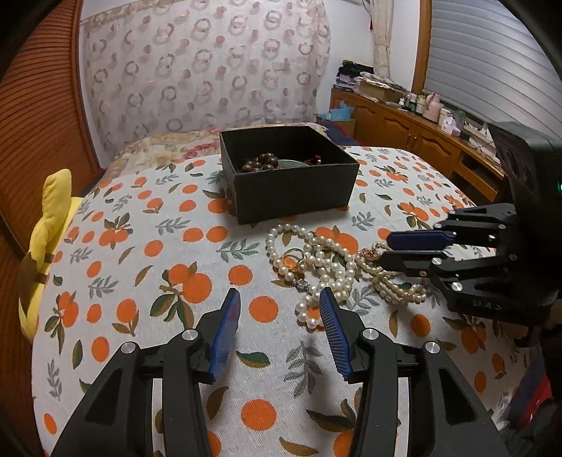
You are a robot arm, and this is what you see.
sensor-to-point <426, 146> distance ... 1.127 m
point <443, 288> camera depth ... 0.105 m
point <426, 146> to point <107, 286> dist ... 1.659 m
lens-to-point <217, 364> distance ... 0.069 m
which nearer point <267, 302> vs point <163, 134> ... Point <267, 302>
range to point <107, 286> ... 0.147 m
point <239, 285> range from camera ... 0.163 m
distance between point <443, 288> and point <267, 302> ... 0.124 m
